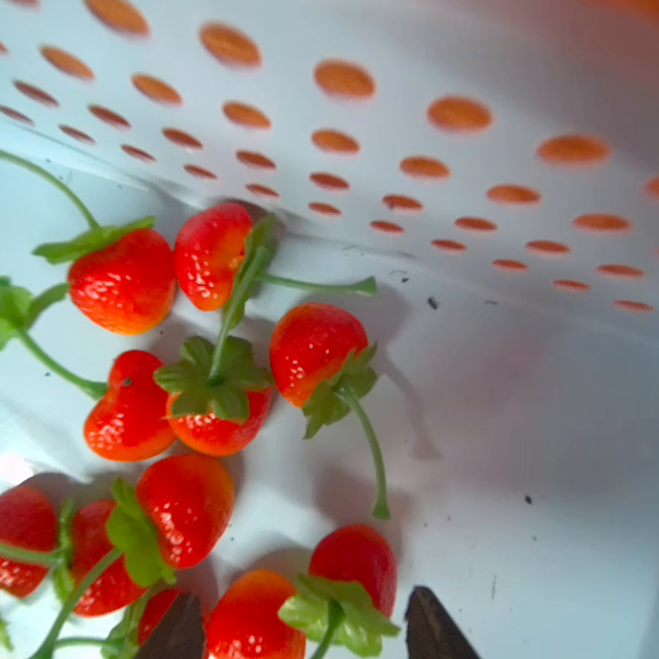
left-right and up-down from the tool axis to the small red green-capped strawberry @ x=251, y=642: 0.015 m left, 0.023 m down.
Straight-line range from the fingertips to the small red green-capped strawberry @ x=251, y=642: 0.030 m.
